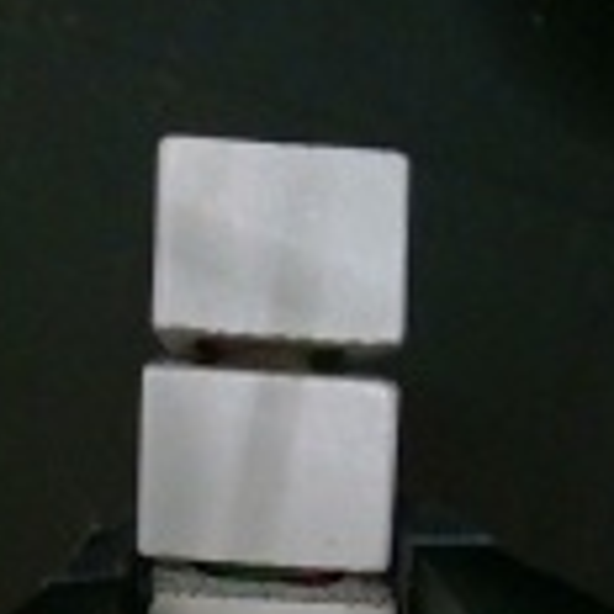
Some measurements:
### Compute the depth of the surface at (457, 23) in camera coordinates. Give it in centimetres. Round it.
It's roughly 22 centimetres from the lens.

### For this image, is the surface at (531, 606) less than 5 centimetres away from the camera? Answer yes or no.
No

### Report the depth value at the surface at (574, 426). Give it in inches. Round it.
8 inches.

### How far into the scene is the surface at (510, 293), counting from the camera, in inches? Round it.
Roughly 9 inches from the viewpoint.

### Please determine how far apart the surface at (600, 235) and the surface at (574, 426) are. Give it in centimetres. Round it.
~4 centimetres

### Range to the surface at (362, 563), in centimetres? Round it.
About 11 centimetres.

